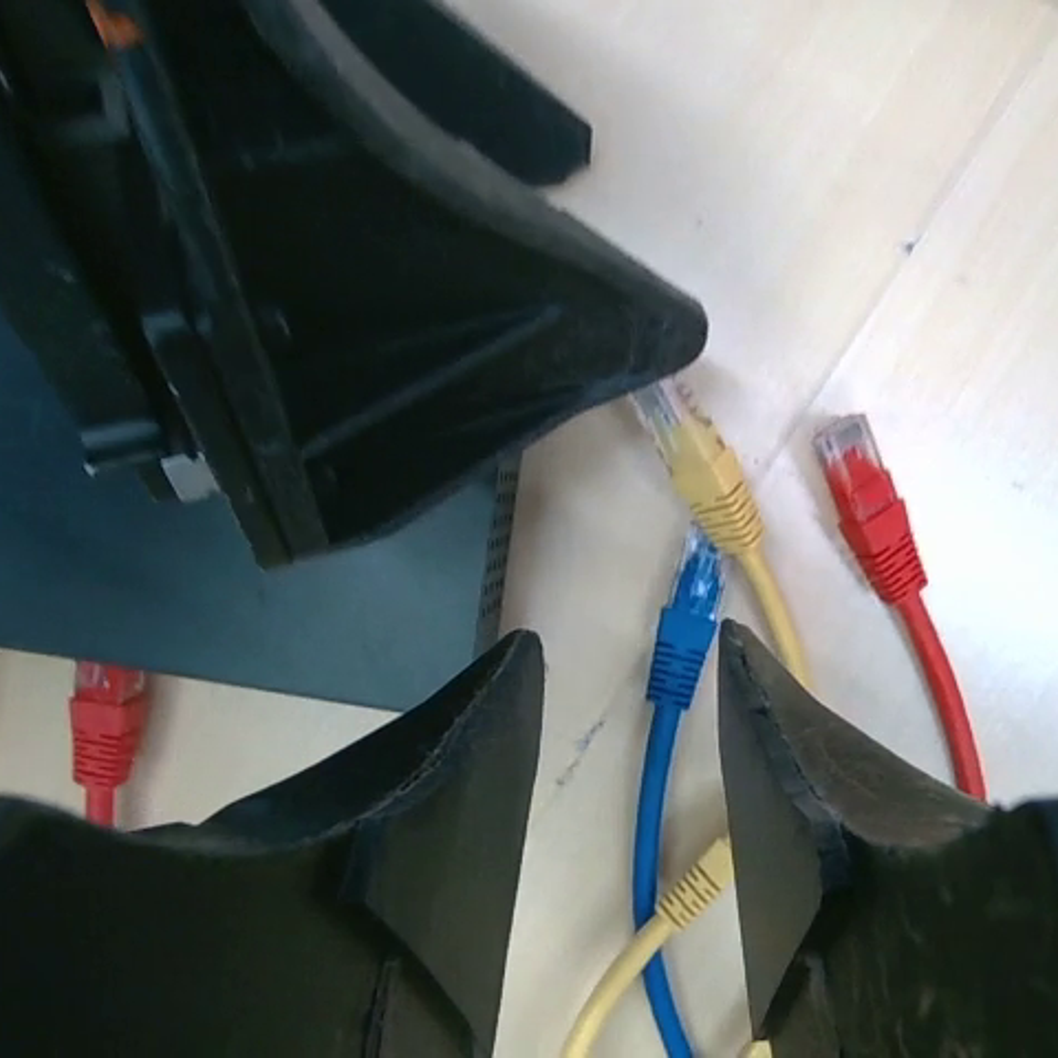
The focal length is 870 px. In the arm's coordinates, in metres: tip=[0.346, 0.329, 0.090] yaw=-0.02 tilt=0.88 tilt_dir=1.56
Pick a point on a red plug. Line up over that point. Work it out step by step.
Red plug: at (109, 699)
Where the gripper would land: (642, 616)
Gap right in the picture ≈ -0.128 m
Gap up in the picture ≈ -0.019 m
Picture right, in the arm's axes = (cos(yaw), sin(yaw)) = (cos(-0.02), sin(-0.02)) = (1.000, -0.020)
Picture up, in the arm's axes = (-sin(yaw), cos(yaw)) = (0.020, 1.000)
Move = gap right × picture right + gap up × picture up = -0.128 × (1.000, -0.020) + (-0.019) × (0.020, 1.000) = (-0.128, -0.016) m
New position = tip + move = (0.346, 0.329) + (-0.128, -0.016) = (0.218, 0.313) m
Length of the move = √((-0.128)² + (-0.016)²) = 0.129 m
Lined up already (within 0.02 m)? 0.129 ≥ 0.02, so no
